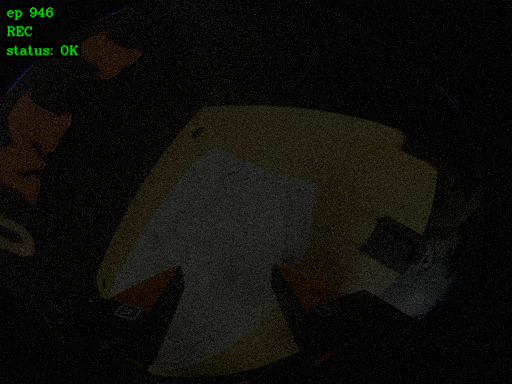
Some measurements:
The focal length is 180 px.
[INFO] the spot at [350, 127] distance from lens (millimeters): 270
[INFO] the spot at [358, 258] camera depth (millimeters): 172
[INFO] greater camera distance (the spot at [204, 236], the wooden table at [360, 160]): spot at [204, 236]
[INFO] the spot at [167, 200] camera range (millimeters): 393
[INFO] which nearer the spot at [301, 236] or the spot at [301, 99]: spot at [301, 236]
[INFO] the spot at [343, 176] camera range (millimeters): 235
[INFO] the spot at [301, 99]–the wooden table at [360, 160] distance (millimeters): 628
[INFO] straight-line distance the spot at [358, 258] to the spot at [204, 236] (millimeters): 248
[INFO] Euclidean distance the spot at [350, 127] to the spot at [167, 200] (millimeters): 459
